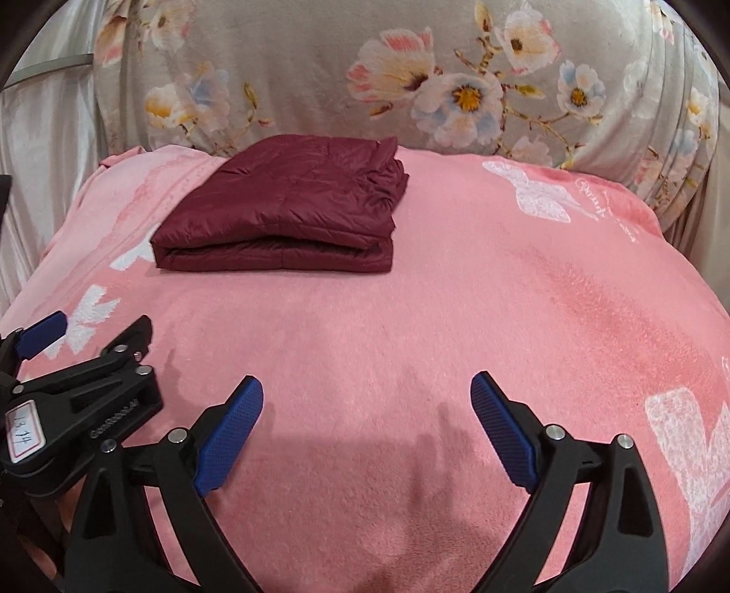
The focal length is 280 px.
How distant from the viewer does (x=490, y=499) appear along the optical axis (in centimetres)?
10.2

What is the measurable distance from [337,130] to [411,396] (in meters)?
0.58

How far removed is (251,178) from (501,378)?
29.0 cm

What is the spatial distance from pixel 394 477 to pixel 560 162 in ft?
2.55

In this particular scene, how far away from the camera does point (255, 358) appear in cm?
17.0

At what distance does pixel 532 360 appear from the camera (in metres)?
0.17

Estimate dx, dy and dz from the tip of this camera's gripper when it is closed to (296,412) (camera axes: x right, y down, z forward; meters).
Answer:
(-0.039, 0.028, 0.014)

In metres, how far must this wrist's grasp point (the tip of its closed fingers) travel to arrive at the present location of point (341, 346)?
0.05

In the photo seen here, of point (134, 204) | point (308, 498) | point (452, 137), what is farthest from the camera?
point (452, 137)

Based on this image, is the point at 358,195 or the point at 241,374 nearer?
the point at 241,374

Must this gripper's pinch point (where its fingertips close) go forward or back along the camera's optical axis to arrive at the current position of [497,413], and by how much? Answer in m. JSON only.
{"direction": "back", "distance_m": 0.042}

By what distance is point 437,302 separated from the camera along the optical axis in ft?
0.71

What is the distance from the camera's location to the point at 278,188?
0.747ft

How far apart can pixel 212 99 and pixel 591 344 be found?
780 mm

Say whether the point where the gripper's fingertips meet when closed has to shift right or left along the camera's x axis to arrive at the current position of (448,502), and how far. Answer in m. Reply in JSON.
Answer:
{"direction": "right", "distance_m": 0.039}

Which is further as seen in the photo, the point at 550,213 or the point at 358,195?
the point at 550,213

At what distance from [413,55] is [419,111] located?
0.439 ft

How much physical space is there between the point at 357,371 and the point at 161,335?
0.16 meters

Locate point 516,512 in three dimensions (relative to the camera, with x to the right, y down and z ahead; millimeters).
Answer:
(76, 109, 94)

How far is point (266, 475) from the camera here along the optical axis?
11.3cm

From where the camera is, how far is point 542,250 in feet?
0.94

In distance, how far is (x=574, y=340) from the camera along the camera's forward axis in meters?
0.18

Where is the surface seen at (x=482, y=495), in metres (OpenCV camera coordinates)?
(0.058, 0.099, 0.104)

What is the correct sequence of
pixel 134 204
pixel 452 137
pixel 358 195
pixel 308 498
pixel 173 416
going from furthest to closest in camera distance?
pixel 452 137 > pixel 134 204 > pixel 358 195 > pixel 173 416 > pixel 308 498

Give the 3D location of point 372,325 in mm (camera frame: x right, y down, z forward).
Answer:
(5, 20, 197)

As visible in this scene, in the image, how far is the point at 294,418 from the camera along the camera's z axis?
141 millimetres

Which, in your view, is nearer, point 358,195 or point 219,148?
point 358,195
